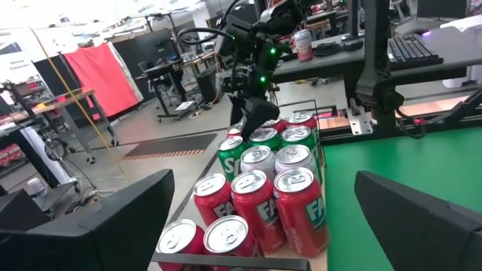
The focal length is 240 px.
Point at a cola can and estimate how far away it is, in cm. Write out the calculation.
Location: (230, 240)
Opposite edges: (204, 235), (253, 235)
Apparent size = 253 - 204 = 49 px
Physical size: about 5.8 cm
Distance from the camera = focal length * physical size / apparent size = 240 * 5.8 / 49 = 28.4 cm
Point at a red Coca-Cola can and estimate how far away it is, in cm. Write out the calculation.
Location: (212, 188)
Opposite edges: (196, 205), (230, 190)
Apparent size = sqrt((230 - 196)^2 + (205 - 190)^2) = 37 px
Physical size: about 5.7 cm
Distance from the camera = focal length * physical size / apparent size = 240 * 5.7 / 37 = 37.0 cm
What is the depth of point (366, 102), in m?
0.638
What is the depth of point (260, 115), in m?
0.484
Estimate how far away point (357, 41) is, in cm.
101.4
